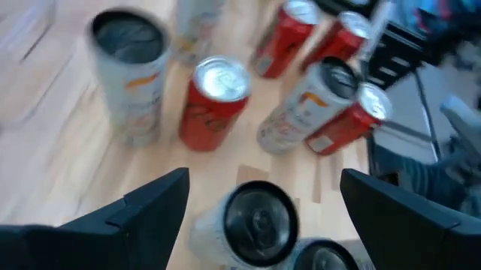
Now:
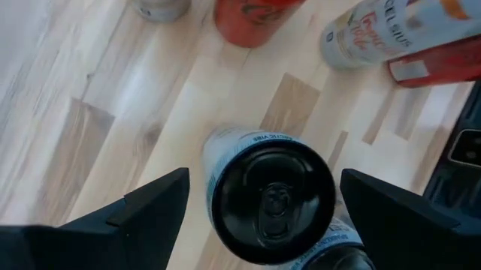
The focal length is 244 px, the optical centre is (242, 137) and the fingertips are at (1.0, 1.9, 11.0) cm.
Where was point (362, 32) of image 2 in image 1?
[281, 124]
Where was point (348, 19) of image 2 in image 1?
[270, 120]
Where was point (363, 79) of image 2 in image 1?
[295, 156]
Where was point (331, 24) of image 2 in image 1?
[261, 125]
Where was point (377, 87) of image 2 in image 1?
[307, 160]
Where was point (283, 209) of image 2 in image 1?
[268, 224]
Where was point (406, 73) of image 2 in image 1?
[320, 145]
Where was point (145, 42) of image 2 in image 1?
[128, 163]
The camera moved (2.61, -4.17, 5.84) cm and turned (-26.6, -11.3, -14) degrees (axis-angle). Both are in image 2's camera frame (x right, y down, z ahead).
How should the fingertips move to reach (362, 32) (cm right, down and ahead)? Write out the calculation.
Match in image 1: (281, 124)
Lens distortion: small, but the shift is too small to rely on once the turn is undone
Depth ~ 20.0 cm
Right of the camera = (x - centre x) * depth / focal length = (362 - 242) * 20.0 / 244 = 9.8 cm
Down from the camera = (y - centre y) * depth / focal length = (32 - 137) * 20.0 / 244 = -8.6 cm
From the fingertips = (right, down, depth) - fingertips = (9.8, -8.6, 20.0) - (1.0, 1.9, 11.0) = (8.8, -10.5, 9.0) cm
Would the fingertips close on that exact spot? no
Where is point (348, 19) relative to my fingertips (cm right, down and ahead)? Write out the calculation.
Match in image 1: (270, 120)
Lens distortion: small, but the shift is too small to rely on once the turn is undone
Depth ~ 21.8 cm
Right of the camera ~ 9.5 cm
Down from the camera ~ -10.7 cm
From the fingertips = (right, down, depth) - fingertips = (9.5, -10.7, 21.8) - (1.0, 1.9, 11.0) = (8.5, -12.6, 10.8) cm
Would the fingertips close on that exact spot? no
